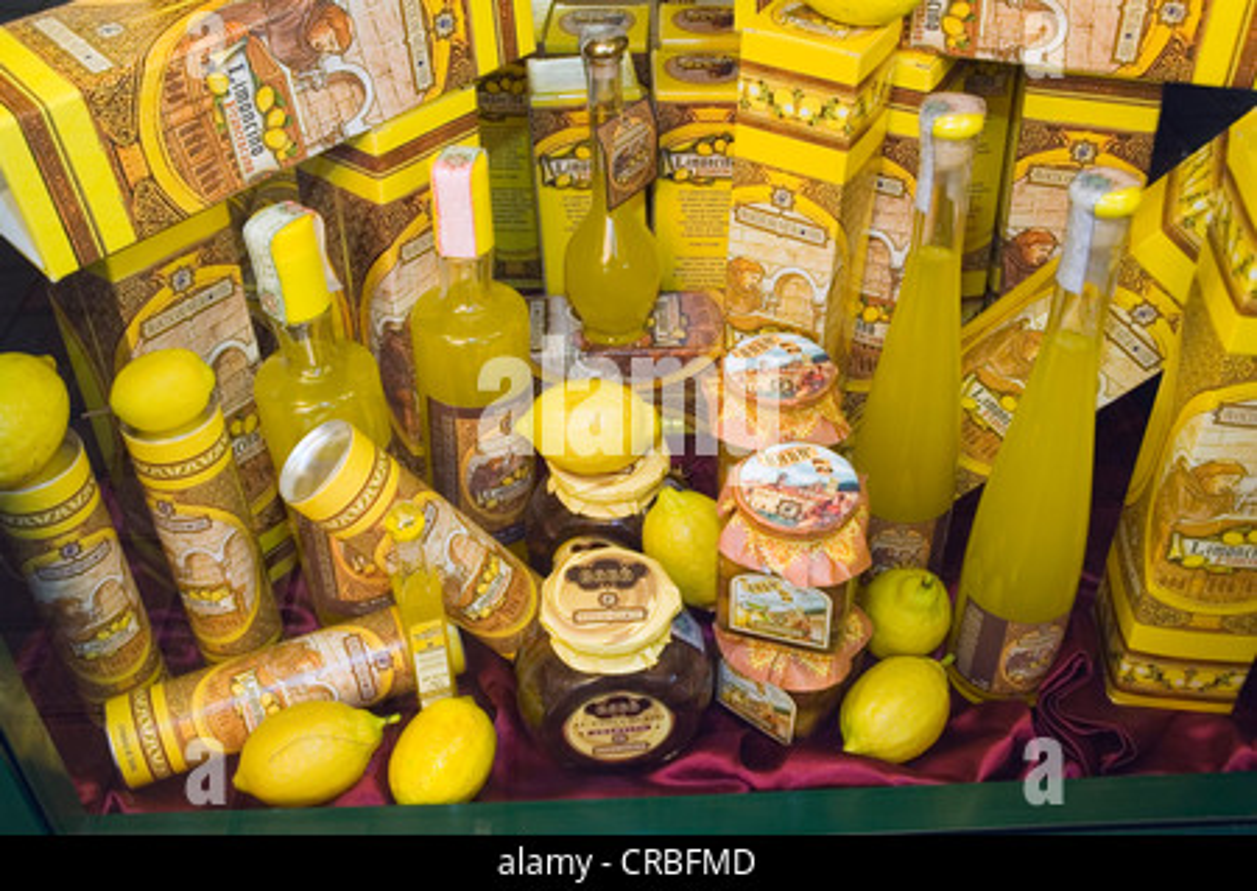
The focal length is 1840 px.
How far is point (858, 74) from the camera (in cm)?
103.3
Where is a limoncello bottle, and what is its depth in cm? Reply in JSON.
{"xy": [1046, 465], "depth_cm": 99.9}
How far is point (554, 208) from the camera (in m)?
1.244
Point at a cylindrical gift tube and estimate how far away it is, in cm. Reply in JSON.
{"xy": [199, 509], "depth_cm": 102.8}
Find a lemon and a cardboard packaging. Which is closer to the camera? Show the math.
Lemon: pixel (308, 752), depth ≈ 98.2 cm
Cardboard packaging: pixel (389, 236), depth ≈ 109.7 cm
Depths: 98.2 < 109.7
Closer: lemon
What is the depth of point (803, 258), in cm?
112.2
